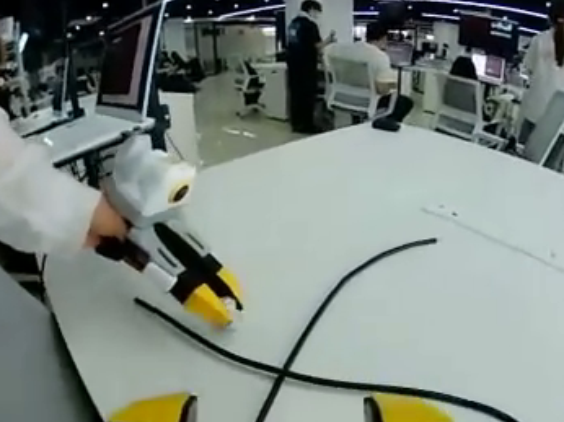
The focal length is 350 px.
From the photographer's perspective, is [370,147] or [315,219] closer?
[315,219]

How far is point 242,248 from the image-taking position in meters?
0.485

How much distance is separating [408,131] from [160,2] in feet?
2.906

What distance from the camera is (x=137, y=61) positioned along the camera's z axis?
0.604 m

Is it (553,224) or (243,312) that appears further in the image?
(553,224)

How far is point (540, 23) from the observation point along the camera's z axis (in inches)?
157.39

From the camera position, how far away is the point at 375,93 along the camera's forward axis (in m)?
2.672

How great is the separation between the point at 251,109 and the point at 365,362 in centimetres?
467.5

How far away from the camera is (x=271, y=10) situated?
552.8 cm

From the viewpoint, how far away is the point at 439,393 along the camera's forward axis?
255mm

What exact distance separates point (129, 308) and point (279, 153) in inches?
23.16

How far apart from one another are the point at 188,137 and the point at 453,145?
163.4cm

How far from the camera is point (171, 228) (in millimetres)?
352

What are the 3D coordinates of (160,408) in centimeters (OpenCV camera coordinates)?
(-3.7, 5.9, 8.6)

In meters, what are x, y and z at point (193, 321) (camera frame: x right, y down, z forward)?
(-0.099, 0.121, 0.356)

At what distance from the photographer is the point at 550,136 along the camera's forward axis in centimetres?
93.7

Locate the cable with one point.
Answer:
(318, 382)

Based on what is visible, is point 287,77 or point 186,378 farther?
point 287,77
